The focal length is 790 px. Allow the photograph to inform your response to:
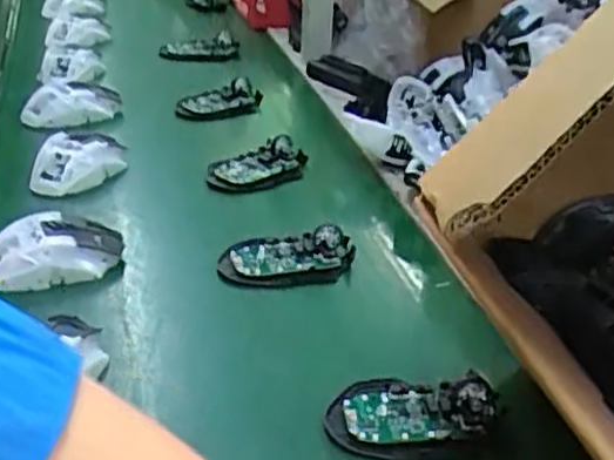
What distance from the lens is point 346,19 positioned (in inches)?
41.44

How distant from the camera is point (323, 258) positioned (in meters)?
0.666

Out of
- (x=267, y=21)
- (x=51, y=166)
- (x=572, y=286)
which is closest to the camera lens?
(x=572, y=286)

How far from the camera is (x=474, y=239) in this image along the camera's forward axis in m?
0.504

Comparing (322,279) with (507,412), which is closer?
(507,412)

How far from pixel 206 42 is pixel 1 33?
299 mm

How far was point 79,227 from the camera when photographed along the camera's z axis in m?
0.652

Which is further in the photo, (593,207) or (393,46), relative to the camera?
(393,46)

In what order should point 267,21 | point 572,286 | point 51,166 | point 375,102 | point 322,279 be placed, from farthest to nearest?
point 267,21
point 375,102
point 51,166
point 322,279
point 572,286

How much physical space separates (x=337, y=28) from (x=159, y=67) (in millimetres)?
257

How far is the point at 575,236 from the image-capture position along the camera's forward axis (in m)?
0.529

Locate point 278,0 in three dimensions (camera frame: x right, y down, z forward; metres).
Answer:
(-0.042, -0.345, 1.192)

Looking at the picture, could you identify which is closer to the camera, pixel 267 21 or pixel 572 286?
pixel 572 286

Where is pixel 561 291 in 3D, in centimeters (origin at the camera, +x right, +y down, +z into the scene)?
(16.1, 3.9, 49.3)

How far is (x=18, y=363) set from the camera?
21.3cm

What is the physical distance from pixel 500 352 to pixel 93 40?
2.442 ft

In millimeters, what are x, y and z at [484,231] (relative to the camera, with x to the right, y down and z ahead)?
(116, 1, 511)

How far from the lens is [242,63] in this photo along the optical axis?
1.151 metres

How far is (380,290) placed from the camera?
670mm

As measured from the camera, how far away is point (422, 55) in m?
1.002

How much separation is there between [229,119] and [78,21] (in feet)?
1.138

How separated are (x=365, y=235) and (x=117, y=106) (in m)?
0.348

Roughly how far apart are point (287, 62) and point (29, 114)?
0.364 m
